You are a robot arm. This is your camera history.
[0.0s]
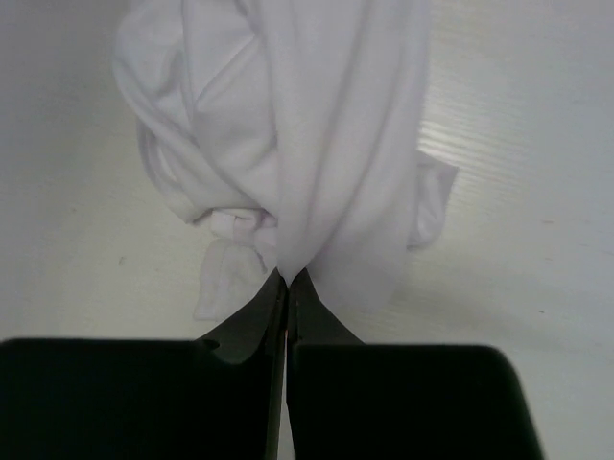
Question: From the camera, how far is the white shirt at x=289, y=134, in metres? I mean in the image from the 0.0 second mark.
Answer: 0.144 m.

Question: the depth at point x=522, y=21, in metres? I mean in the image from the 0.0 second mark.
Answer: Somewhere near 0.206 m.

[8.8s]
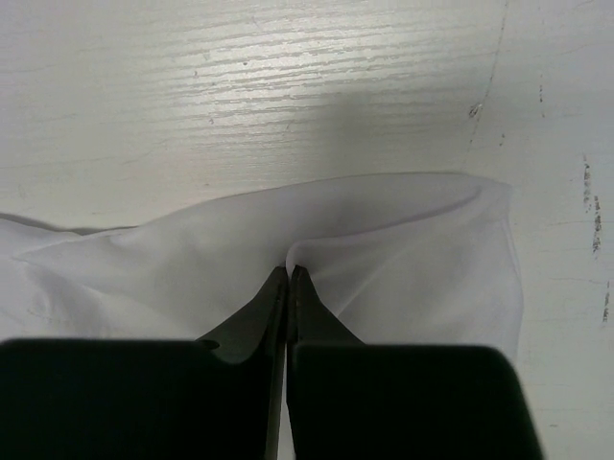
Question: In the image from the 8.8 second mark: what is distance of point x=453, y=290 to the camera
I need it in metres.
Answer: About 0.153 m from the camera.

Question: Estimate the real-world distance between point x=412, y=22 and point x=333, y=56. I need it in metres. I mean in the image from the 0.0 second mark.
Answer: Approximately 0.069 m.

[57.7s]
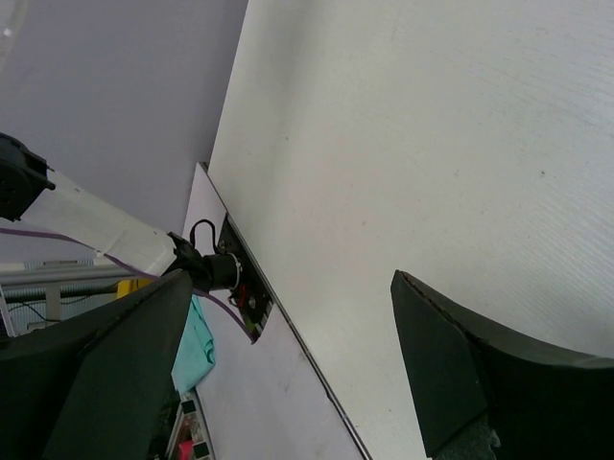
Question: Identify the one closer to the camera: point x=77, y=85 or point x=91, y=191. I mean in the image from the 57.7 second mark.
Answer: Going with point x=77, y=85.

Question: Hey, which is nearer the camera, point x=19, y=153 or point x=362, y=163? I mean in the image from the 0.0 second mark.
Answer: Point x=362, y=163 is closer.

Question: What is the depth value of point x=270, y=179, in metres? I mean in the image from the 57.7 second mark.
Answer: The depth is 0.591 m.

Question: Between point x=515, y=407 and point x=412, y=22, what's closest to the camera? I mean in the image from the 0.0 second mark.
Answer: The nearer one is point x=515, y=407.

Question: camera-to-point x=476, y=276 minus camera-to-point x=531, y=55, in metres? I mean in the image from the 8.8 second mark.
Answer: Point x=476, y=276 is 0.022 m farther back.

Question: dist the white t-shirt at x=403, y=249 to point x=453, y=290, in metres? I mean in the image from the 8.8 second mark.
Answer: roughly 0.028 m

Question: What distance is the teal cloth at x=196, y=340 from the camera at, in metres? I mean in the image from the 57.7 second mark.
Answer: It's 0.855 m away.

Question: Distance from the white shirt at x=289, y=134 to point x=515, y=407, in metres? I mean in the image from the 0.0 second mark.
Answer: It's about 0.127 m.

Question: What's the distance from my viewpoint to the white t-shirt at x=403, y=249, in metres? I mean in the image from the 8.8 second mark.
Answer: The white t-shirt at x=403, y=249 sits about 0.149 m away.

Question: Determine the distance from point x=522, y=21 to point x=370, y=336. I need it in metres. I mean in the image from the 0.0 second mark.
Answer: 0.200 m or so.

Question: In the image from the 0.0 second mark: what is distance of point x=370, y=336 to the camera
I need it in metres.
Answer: Somewhere near 0.232 m.

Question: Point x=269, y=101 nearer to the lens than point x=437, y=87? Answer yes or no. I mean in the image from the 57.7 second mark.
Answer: No

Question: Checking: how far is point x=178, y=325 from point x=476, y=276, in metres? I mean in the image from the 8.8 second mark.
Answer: The distance is about 0.128 m.

